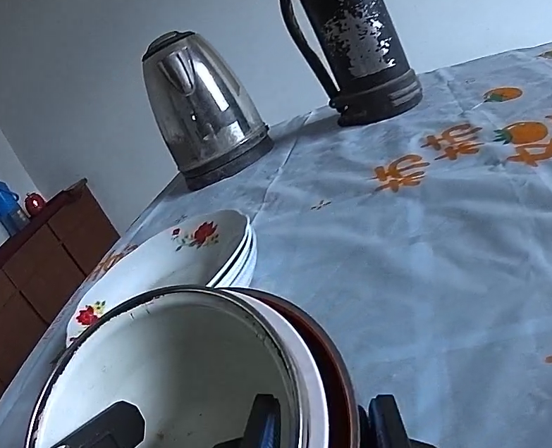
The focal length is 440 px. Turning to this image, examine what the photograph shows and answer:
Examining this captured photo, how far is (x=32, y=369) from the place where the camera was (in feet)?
1.341

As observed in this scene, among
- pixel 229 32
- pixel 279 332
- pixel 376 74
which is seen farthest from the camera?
pixel 229 32

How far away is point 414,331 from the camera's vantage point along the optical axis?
8.56 inches

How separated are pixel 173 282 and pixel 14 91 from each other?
257.6 centimetres

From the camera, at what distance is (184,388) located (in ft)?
0.506

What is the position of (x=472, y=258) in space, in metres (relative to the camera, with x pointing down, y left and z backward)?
(0.018, -0.120, -0.247)

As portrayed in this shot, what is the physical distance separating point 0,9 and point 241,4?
1.537 meters

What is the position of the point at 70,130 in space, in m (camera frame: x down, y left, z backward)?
(-0.579, 1.199, -2.297)

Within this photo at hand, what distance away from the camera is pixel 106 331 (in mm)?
151

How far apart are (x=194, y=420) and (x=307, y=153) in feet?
1.534

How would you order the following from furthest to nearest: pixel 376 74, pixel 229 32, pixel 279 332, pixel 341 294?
pixel 229 32, pixel 376 74, pixel 341 294, pixel 279 332

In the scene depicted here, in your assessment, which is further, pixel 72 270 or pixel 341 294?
pixel 72 270

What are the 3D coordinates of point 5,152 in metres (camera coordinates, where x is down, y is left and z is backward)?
(-0.535, 1.766, -2.416)

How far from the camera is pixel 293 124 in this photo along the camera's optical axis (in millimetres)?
785

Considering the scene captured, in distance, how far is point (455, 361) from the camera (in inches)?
7.39

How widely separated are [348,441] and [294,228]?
301mm

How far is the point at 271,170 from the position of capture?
587 mm

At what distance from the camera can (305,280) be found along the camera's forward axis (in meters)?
0.310

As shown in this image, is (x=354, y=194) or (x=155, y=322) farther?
(x=354, y=194)

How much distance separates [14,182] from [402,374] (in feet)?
9.432

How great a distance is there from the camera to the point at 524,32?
1.504 m

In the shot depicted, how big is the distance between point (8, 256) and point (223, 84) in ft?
5.912

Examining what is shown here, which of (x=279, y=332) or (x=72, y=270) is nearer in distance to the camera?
(x=279, y=332)
